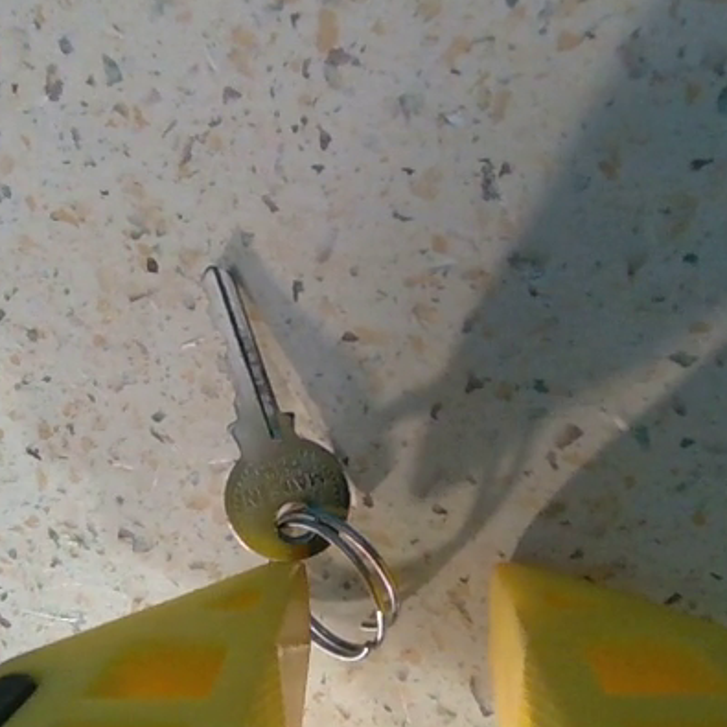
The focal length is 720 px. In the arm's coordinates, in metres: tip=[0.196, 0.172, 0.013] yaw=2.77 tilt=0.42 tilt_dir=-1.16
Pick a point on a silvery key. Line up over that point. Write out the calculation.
Silvery key: at (278, 486)
Where the gripper would land: (400, 589)
Error right in the picture ≈ -0.014 m
Error up in the picture ≈ 0.015 m
Picture right, in the arm's axes = (cos(yaw), sin(yaw)) = (cos(2.77), sin(2.77)) = (-0.932, 0.363)
Picture up, in the arm's axes = (-sin(yaw), cos(yaw)) = (-0.363, -0.932)
Move = error right * picture right + error up * picture up = -0.014 * (-0.932, 0.363) + 0.015 * (-0.363, -0.932) = (0.008, -0.019) m
New position = tip + move = (0.196, 0.172) + (0.008, -0.019) = (0.204, 0.153) m
Distance to move = sqrt(0.008^2 + (-0.019)^2) = 0.021 m
Lined up already (within 0.02 m)? 0.021 >= 0.02, so no
